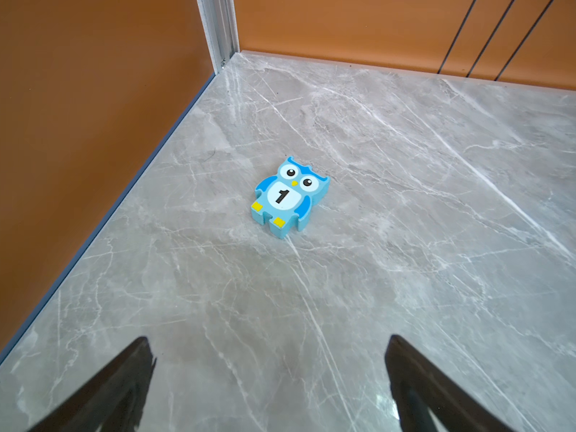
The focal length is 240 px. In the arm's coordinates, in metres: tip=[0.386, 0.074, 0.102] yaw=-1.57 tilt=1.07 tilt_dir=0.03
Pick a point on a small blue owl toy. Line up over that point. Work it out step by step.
Small blue owl toy: pixel (292, 191)
Spot straight below the gripper: (275, 365)
Gap right in the picture ~ 0.018 m
Gap up in the picture ~ 0.125 m
Picture right, in the arm's axes = (cos(yaw), sin(yaw)) = (cos(-1.57), sin(-1.57)) = (0.001, -1.000)
Picture up, in the arm's axes = (-sin(yaw), cos(yaw)) = (1.000, 0.001)
Move = gap right * picture right + gap up * picture up = 0.018 * (0.001, -1.000) + 0.125 * (1.000, 0.001) = (0.125, -0.018) m
Target = tip + move = (0.386, 0.074) + (0.125, -0.018) = (0.511, 0.056) m
Distance to move = sqrt(0.125**2 + (-0.018)**2) = 0.126 m
Lined up to begin with (within 0.02 m)? 0.126 >= 0.02, so no
